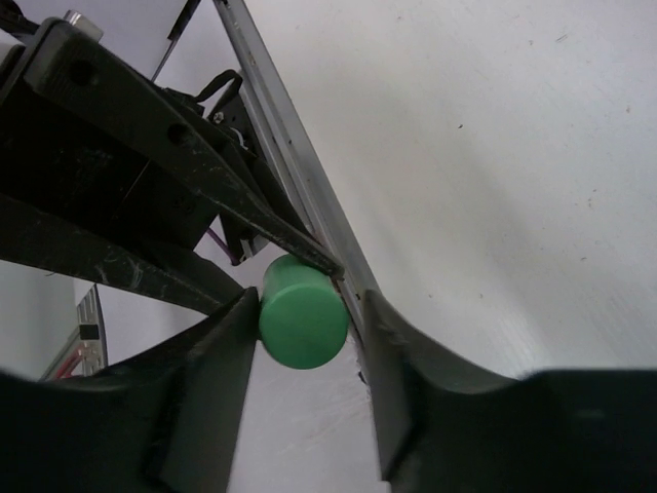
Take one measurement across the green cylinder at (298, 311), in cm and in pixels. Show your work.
Actual size ~ 3.0 cm
Endpoints: (261, 308), (349, 317)
Size in the image = sqrt((349 - 261)**2 + (317 - 308)**2) = 88 px
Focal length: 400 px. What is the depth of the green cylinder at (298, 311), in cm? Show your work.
Depth = focal length * actual size / size in the image = 400 * 3.0 / 88 = 13.6 cm
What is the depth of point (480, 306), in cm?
27.4
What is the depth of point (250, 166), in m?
0.199
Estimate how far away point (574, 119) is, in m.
0.248
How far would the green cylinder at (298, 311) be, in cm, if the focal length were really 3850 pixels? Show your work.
Depth = focal length * actual size / size in the image = 3850 * 3.0 / 88 = 131.2 cm
